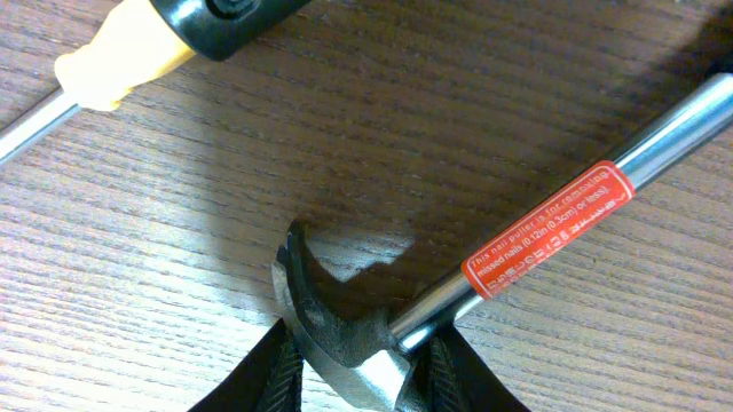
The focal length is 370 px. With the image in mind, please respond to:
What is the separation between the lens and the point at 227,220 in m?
0.086

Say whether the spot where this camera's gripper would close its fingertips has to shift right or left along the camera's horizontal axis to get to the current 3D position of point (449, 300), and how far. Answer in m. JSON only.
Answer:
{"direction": "right", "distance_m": 0.019}

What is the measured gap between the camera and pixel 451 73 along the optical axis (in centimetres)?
7.4

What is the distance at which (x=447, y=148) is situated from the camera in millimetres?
80

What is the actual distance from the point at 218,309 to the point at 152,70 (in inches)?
2.29

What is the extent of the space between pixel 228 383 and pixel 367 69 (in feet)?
0.204

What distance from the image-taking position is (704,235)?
87mm

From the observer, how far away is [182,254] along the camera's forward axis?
0.292ft

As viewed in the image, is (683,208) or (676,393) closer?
(683,208)

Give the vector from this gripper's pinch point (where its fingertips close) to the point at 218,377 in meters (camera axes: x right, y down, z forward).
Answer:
(-0.041, 0.014, 0.009)

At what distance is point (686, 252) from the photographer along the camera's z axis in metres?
0.089

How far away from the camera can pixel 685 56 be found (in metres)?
0.073

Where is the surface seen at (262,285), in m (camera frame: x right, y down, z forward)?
(-0.026, 0.020, 0.092)

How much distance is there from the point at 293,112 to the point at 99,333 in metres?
0.080

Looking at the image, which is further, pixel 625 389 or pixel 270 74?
pixel 625 389

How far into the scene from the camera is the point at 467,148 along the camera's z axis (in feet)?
0.261

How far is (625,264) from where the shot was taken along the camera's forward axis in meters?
0.091

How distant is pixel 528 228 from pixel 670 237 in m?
0.040

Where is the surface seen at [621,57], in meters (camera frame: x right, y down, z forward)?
(0.050, -0.030, 0.073)

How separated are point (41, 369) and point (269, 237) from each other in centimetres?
7.9

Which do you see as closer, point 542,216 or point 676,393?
point 542,216

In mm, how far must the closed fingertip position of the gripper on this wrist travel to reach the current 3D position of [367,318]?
7

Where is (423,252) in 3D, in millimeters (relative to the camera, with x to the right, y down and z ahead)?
(13, 11, 89)

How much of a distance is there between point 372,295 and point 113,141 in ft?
0.222

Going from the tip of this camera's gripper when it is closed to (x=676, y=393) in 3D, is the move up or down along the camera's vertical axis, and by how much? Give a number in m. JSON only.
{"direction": "down", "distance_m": 0.020}
